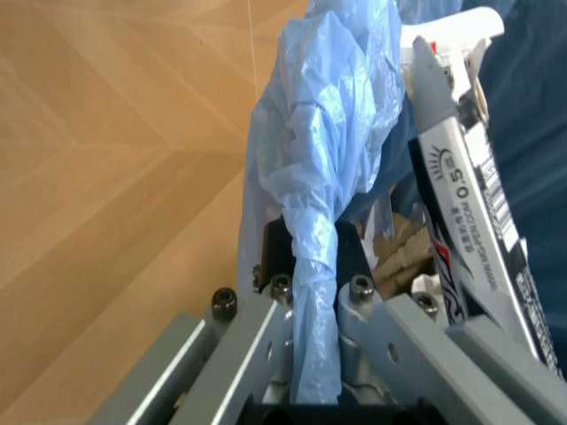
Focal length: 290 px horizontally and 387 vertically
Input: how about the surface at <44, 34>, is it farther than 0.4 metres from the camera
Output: Yes.
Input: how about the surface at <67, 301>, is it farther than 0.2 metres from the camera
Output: Yes.
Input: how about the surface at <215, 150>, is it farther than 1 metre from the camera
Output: No.
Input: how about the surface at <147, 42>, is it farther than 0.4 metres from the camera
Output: Yes.
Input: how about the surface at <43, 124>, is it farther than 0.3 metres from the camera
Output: Yes.
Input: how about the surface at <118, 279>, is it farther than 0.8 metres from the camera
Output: No.
